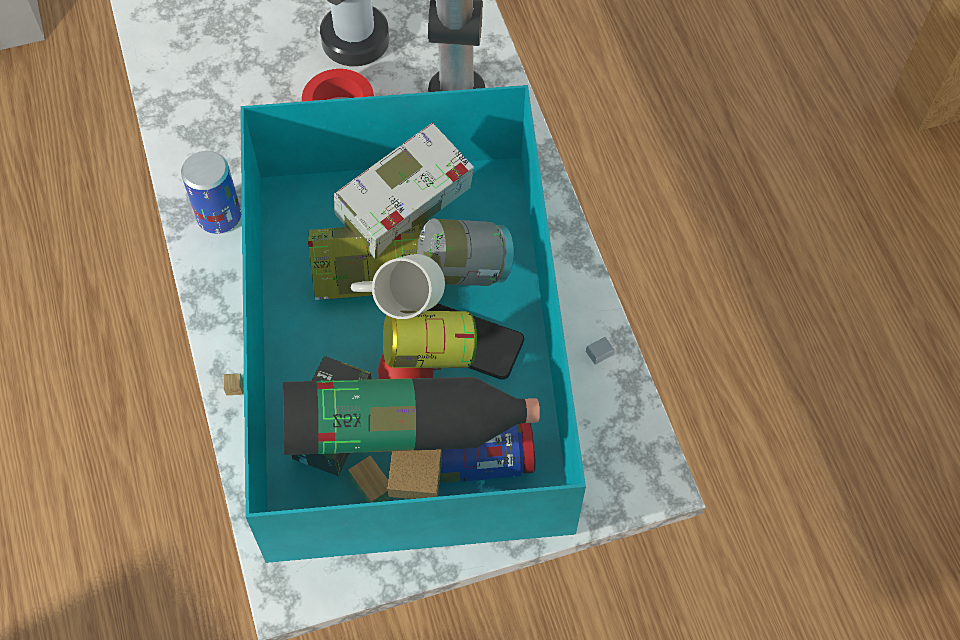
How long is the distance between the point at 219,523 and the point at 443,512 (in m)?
1.05

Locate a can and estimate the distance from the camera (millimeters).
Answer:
(430, 340), 1661 millimeters

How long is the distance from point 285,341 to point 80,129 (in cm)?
136.9

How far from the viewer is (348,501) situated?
5.603 feet

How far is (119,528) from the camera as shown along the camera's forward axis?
2.50m

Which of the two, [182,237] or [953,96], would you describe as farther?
[953,96]

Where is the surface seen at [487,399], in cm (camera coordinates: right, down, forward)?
(0.9, 9.6, 157.6)

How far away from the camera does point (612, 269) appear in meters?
2.78

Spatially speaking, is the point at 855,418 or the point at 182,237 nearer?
the point at 182,237

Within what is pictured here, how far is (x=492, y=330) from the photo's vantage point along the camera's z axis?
5.972 feet

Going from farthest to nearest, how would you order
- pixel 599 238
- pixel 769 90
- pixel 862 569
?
pixel 769 90 → pixel 599 238 → pixel 862 569

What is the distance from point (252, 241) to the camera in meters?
1.78

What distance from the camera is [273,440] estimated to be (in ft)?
5.74

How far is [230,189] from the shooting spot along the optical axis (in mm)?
1841

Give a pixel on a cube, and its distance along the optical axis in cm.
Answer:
(233, 384), 176.6 cm

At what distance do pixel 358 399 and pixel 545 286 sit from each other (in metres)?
0.35

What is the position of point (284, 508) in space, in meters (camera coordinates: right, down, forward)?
(-0.255, 0.246, 1.703)

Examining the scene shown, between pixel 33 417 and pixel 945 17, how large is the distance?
2038 mm

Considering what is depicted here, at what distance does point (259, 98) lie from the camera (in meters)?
2.02
